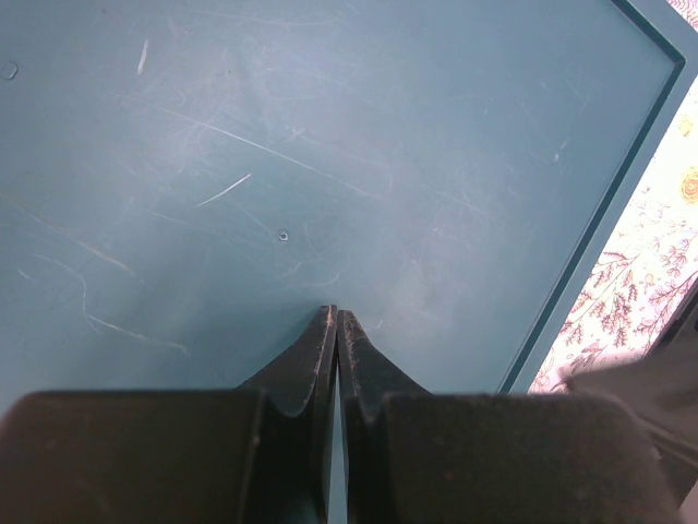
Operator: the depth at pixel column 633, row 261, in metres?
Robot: 0.378
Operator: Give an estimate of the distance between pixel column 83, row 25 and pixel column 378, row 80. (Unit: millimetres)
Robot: 89
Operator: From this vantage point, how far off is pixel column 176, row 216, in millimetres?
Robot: 132
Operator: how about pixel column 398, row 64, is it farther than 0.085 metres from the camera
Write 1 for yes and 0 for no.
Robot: 1
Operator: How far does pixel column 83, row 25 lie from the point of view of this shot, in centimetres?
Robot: 12.0
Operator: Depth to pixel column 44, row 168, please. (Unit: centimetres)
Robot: 12.1
